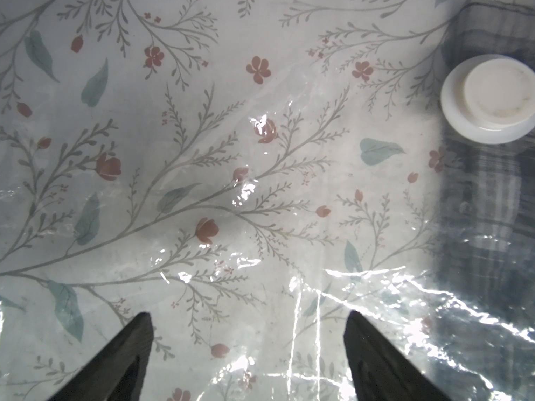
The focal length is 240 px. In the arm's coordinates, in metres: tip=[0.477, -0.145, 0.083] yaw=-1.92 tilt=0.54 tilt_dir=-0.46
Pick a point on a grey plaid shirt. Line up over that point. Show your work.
Grey plaid shirt: pixel (508, 206)
Going straight down, the gripper lands at: (241, 277)
Error right in the picture ≈ 0.174 m
Error up in the picture ≈ 0.044 m
Picture right, in the arm's axes = (cos(yaw), sin(yaw)) = (cos(-1.92), sin(-1.92)) = (-0.342, -0.940)
Picture up, in the arm's axes = (-sin(yaw), cos(yaw)) = (0.940, -0.342)
Move = error right · picture right + error up · picture up = 0.174 · (-0.342, -0.940) + 0.044 · (0.940, -0.342) = (-0.018, -0.179) m
Goal = tip + move = (0.477, -0.145) + (-0.018, -0.179) = (0.459, -0.324) m
Length of the move = √((-0.018)² + (-0.179)²) = 0.180 m
Already lined up (within 0.02 m)? 0.180 ≥ 0.02, so no
